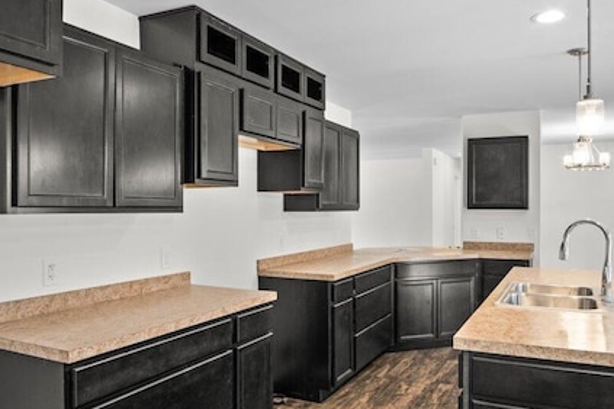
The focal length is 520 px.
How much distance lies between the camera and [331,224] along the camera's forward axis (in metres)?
5.00

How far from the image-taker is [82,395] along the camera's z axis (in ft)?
5.96

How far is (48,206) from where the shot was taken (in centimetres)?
207

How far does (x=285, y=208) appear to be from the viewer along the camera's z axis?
4.16 meters

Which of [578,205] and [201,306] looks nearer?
[201,306]

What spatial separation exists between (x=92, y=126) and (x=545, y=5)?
2.26 meters

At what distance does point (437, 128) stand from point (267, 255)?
136 inches

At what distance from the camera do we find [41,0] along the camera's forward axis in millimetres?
1851

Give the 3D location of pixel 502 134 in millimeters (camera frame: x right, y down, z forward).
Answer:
(2101, -754, 5472)

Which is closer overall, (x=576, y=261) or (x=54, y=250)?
(x=54, y=250)

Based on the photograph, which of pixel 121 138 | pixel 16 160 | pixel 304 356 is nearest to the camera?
pixel 16 160

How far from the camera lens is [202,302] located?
8.43 feet

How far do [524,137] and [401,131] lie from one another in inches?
69.9

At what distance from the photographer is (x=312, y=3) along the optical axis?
2615mm

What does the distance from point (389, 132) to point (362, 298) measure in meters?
3.17

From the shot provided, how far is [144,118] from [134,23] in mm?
648

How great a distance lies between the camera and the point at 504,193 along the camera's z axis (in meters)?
5.25

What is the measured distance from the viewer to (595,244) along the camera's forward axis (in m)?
7.71

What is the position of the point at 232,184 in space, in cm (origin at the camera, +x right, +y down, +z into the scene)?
(-42, -11, 300)

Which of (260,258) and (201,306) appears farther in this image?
(260,258)

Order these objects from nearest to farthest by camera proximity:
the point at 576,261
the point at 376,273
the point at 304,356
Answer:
1. the point at 304,356
2. the point at 376,273
3. the point at 576,261

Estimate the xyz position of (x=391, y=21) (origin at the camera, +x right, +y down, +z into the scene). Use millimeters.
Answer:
(468, -1017, 2848)

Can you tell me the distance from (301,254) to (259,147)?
1.11 m
